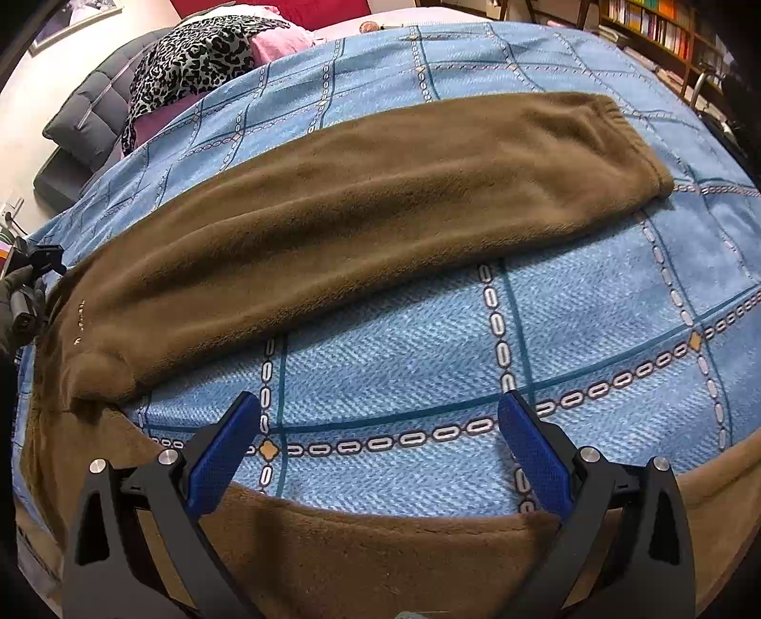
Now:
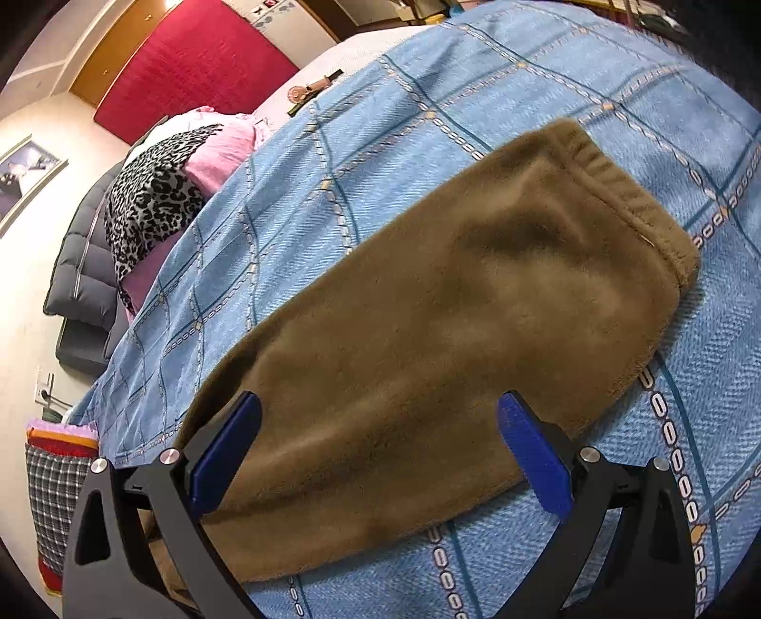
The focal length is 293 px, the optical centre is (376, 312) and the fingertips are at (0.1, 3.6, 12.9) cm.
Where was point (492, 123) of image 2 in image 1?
[556, 87]
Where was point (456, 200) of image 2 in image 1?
[525, 100]
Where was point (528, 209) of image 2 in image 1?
[572, 120]
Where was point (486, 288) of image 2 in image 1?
[536, 140]
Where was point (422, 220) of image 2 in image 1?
[499, 100]
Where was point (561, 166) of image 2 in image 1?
[597, 113]
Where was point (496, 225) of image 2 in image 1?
[550, 118]
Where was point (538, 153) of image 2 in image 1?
[585, 103]
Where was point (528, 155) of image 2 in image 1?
[578, 102]
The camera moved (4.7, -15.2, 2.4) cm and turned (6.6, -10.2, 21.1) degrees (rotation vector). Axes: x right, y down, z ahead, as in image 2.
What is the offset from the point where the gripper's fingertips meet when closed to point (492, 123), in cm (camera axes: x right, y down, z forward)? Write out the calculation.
In image 1: (556, 87)
Lens distortion: too large to triangulate
Depth ≈ 20.0 cm
Right of the camera ≈ 10.0 cm
Down from the camera ≈ -16.4 cm
From the fingertips = (right, down, depth) − fingertips = (10.0, -16.4, 20.0) − (0.1, 3.6, 12.9) = (9.9, -20.0, 7.1) cm
Between the fingers? no
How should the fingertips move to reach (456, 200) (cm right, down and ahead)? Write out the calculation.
In image 1: (525, 100)
Lens distortion: too large to triangulate
Depth ≈ 18.2 cm
Right of the camera ≈ 5.4 cm
Down from the camera ≈ -7.5 cm
From the fingertips = (right, down, depth) − fingertips = (5.4, -7.5, 18.2) − (0.1, 3.6, 12.9) = (5.3, -11.1, 5.3) cm
Between the fingers? no
